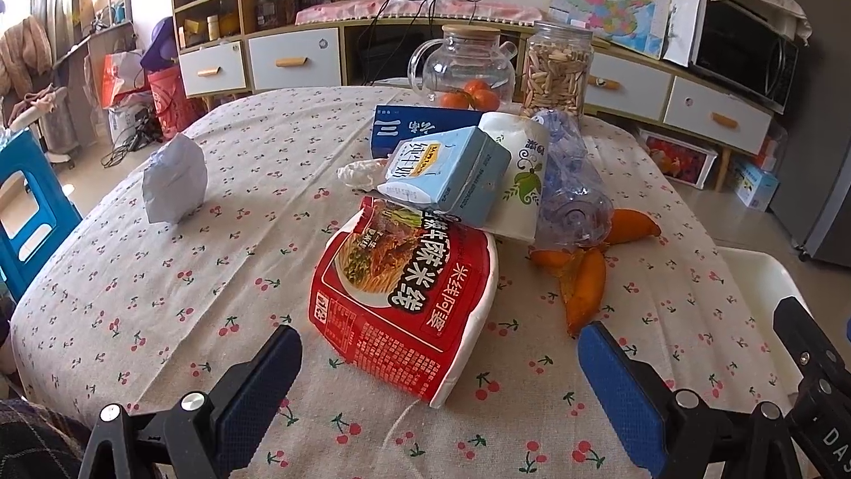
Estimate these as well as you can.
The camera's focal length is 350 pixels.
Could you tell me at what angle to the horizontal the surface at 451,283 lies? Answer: 22 deg
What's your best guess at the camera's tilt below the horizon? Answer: 41 deg
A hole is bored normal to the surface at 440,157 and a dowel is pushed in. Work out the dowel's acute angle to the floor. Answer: 38 deg
